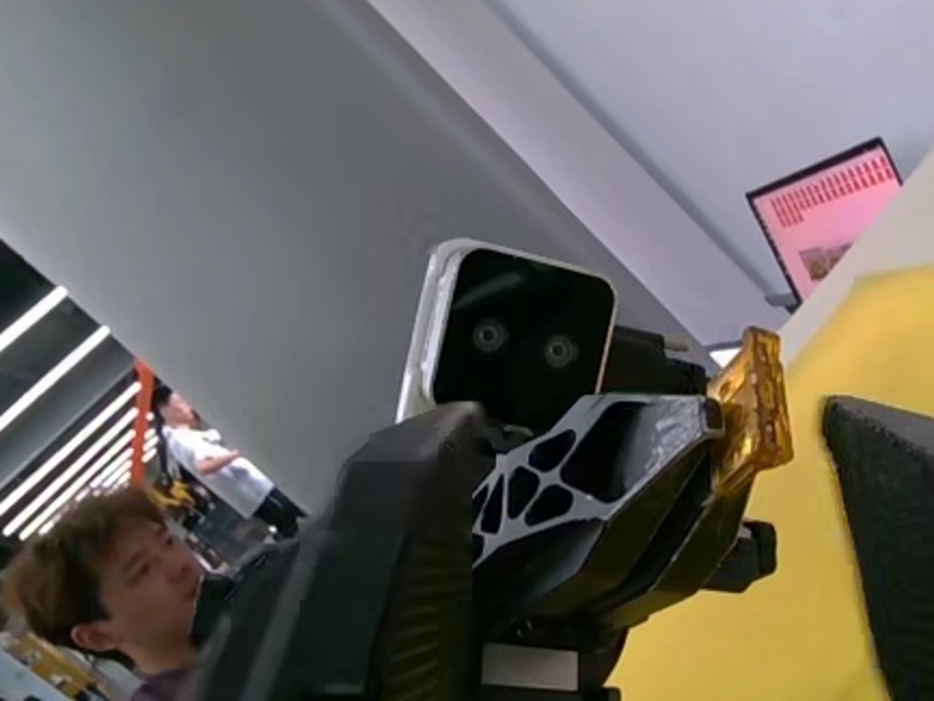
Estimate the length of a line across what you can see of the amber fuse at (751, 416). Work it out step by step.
Actual size ≈ 1.9 cm
Edges: (747, 331), (754, 479)
Size in the image = √((754 - 747)² + (479 - 331)²) = 148 px
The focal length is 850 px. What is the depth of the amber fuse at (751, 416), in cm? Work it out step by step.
Distance = focal length · actual size / size in the image = 850 · 1.9 / 148 = 10.9 cm
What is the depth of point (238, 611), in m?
0.068
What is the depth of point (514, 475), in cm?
14.9
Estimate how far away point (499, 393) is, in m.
0.198
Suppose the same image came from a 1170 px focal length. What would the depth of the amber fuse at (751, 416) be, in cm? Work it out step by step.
Distance = focal length · actual size / size in the image = 1170 · 1.9 / 148 = 15.0 cm
